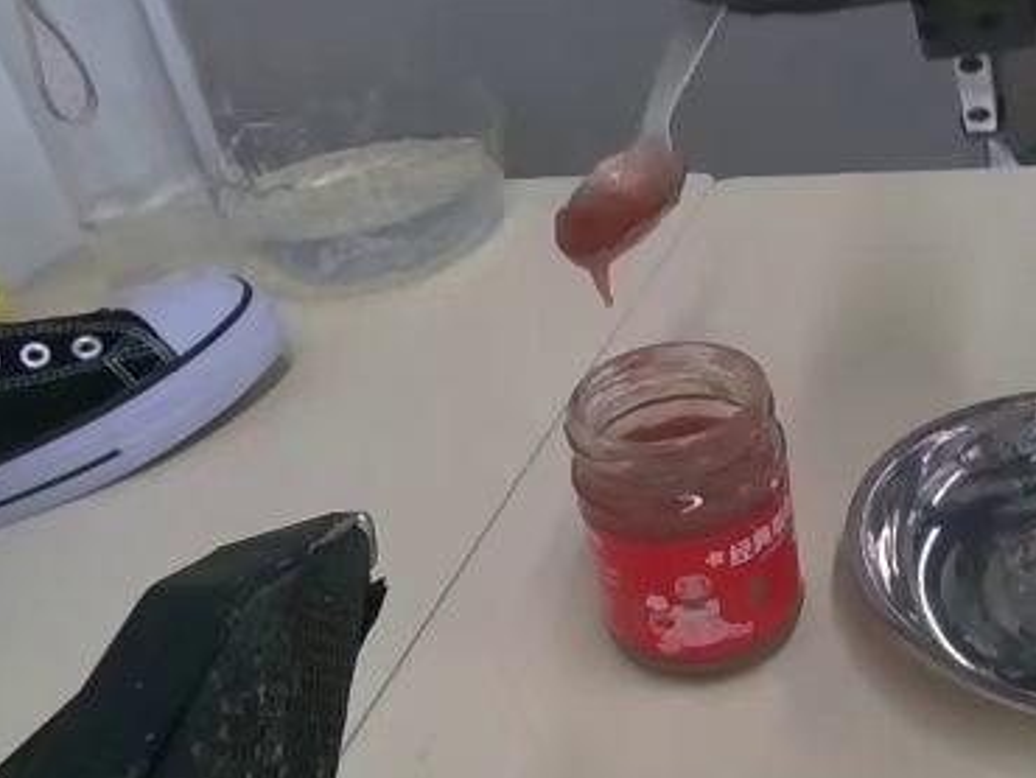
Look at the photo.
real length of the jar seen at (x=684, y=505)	85 mm
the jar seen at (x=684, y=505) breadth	51 mm
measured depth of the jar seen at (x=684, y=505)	259 mm
